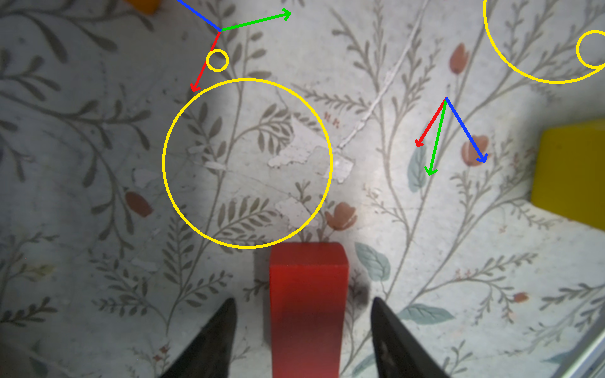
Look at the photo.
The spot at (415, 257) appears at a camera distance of 9.5 cm.
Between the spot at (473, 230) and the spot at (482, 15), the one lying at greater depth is the spot at (473, 230).
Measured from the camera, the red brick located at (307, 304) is 8.1 cm away.
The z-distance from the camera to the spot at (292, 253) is 8.3 cm.
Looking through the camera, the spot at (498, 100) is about 7.7 cm away.
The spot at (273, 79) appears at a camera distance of 7.2 cm.
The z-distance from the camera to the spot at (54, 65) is 6.8 cm.
